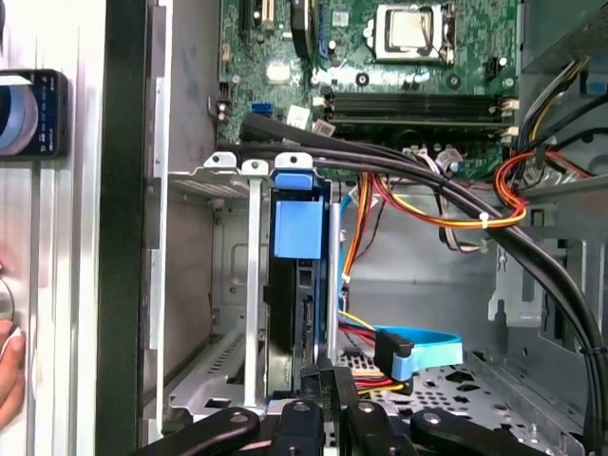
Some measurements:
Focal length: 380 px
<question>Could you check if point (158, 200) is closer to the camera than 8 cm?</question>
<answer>No.</answer>
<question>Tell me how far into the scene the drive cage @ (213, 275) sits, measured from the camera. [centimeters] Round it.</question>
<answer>33 cm.</answer>
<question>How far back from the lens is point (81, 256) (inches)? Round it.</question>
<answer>13 in.</answer>
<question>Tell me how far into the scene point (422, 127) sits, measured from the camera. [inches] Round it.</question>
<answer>11 in.</answer>
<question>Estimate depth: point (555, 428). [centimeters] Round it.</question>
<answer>19 cm.</answer>
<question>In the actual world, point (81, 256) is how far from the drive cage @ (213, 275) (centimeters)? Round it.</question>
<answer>13 cm.</answer>
